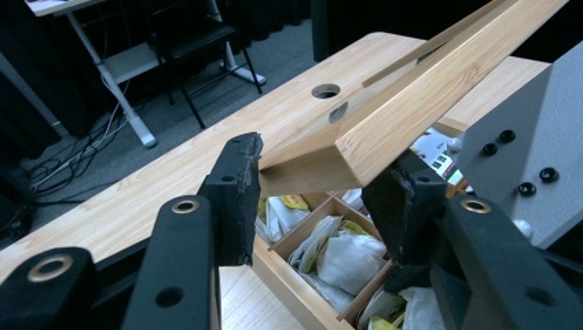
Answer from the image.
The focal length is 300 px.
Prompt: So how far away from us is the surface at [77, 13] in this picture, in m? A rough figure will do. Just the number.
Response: 1.64

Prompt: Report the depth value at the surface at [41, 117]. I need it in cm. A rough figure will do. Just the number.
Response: 176

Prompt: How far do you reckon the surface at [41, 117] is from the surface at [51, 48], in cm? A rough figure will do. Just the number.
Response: 42

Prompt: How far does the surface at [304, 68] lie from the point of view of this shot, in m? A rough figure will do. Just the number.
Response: 2.07

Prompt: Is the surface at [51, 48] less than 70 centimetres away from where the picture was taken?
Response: No

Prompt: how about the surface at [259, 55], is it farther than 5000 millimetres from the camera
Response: No

